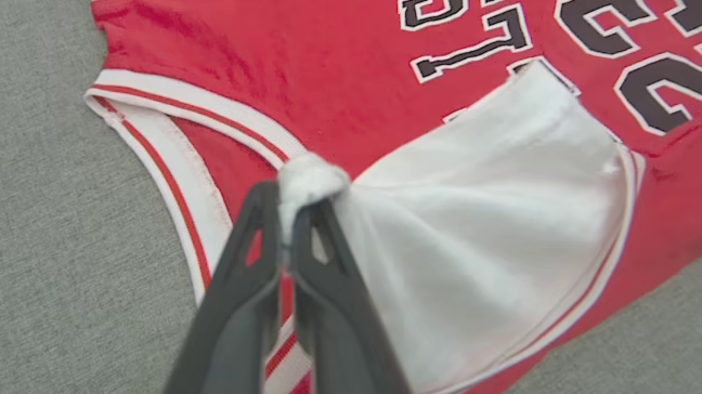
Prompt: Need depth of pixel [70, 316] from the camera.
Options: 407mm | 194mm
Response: 194mm

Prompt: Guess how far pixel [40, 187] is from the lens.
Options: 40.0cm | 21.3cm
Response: 21.3cm

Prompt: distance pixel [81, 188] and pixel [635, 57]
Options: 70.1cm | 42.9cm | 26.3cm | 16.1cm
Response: 26.3cm

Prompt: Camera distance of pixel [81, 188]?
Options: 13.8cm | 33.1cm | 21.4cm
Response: 21.4cm

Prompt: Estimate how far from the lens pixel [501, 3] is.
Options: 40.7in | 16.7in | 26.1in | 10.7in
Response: 10.7in

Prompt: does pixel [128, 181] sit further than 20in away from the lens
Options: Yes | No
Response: No

